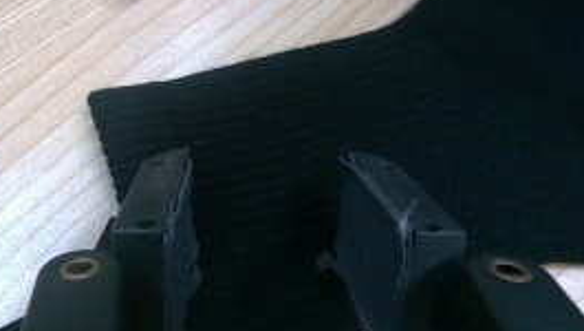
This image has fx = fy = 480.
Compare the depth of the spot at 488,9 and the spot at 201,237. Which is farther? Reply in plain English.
The spot at 488,9 is the farther one.
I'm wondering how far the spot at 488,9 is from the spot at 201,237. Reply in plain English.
My estimate is 11.1 cm.
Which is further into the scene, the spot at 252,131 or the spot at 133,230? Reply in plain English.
The spot at 252,131 is farther.
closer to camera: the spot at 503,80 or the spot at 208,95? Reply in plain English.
the spot at 208,95
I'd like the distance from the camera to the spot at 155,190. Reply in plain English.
Roughly 7.2 cm.
